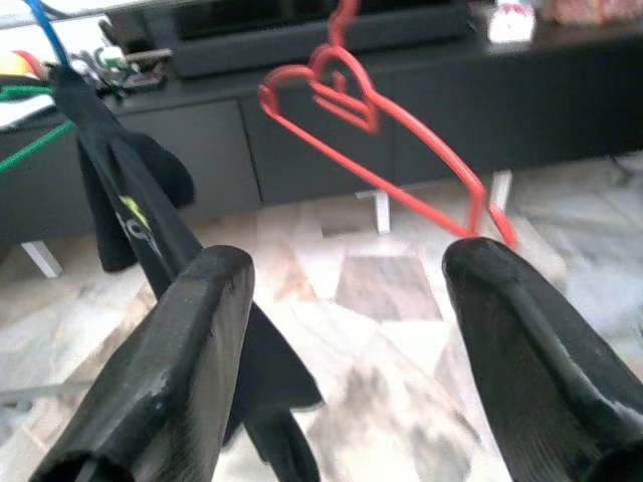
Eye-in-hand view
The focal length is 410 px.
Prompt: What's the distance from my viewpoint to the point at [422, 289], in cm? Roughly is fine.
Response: roughly 116 cm

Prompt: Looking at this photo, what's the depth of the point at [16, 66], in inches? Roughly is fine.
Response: roughly 46 in

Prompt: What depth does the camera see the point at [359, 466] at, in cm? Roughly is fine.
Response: roughly 82 cm

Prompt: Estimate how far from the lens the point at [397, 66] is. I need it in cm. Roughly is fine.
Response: roughly 96 cm

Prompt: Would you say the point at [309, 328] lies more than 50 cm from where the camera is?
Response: yes

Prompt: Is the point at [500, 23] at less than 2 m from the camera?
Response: yes

